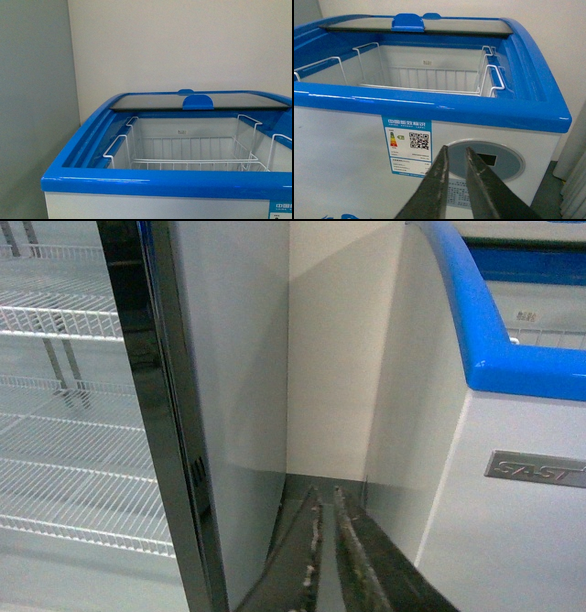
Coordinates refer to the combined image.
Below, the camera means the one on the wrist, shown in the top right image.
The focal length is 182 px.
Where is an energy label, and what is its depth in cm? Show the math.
Pixel: (405, 143)
Opposite edges: (387, 147), (431, 147)
Span in the image = 431 − 387 = 44 px
Physical span ≈ 6.9 cm
Depth = focal length × physical span / span in the image = 182 × 6.9 / 44 = 28.5 cm
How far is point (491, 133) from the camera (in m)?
0.23
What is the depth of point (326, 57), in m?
0.50
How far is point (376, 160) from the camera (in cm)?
29.5
